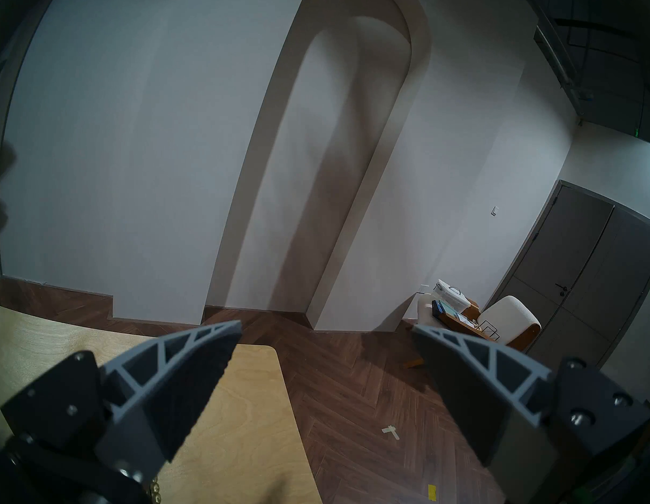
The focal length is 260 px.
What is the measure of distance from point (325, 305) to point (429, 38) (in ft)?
5.848

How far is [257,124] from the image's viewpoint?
4.389 ft

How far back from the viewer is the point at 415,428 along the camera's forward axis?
1.361 meters

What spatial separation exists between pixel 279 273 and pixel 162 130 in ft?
3.551

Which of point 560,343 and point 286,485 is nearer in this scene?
point 286,485

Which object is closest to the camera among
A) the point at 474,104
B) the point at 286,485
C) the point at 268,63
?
the point at 286,485

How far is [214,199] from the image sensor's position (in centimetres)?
125.2

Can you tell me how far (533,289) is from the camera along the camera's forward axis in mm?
2572

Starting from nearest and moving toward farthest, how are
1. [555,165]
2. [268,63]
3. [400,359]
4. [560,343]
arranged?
[268,63] → [400,359] → [560,343] → [555,165]

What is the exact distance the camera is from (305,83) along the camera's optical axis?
1337 mm

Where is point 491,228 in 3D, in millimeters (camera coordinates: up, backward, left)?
(239, -2483, -1681)

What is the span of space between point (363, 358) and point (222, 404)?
60.85 inches

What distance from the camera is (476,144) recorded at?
1716 millimetres

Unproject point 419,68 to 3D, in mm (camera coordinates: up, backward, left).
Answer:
(1092, -1410, -562)

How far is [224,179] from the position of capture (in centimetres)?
122.8

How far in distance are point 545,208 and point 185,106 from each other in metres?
3.499

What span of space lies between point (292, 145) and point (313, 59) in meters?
0.468

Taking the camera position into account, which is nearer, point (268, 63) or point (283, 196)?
point (268, 63)

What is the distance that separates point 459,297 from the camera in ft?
6.564

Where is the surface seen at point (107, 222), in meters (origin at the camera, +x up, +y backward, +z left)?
(0.155, -1.213, 1.129)

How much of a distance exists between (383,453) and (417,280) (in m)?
1.291

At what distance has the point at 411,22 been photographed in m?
1.312
